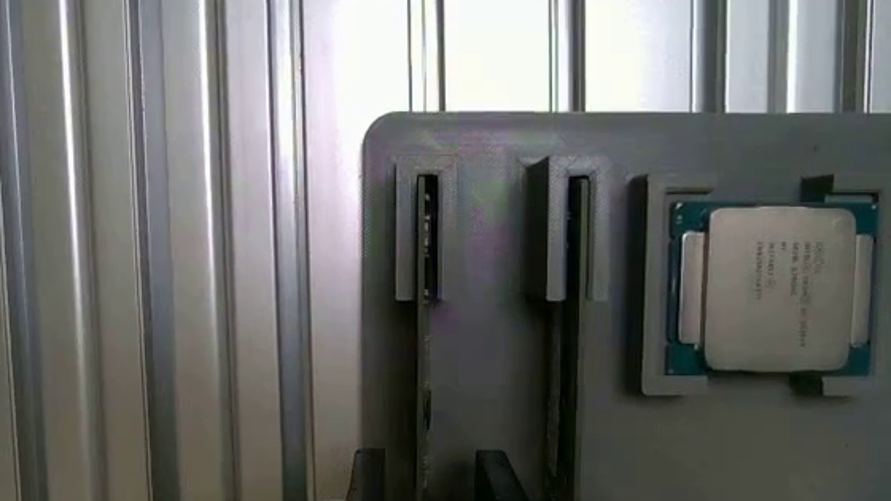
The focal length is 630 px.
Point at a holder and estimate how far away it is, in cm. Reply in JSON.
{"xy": [494, 363], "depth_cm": 17.4}
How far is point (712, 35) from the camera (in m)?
0.178
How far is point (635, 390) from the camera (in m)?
0.174
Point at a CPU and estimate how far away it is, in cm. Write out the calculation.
Pixel: (772, 288)
Endpoints: (670, 287), (871, 287)
Apparent span = 871 - 670 = 201 px
True span ~ 5.1 cm
Depth = focal length * true span / apparent span = 630 * 5.1 / 201 = 16.0 cm
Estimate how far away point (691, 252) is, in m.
0.158
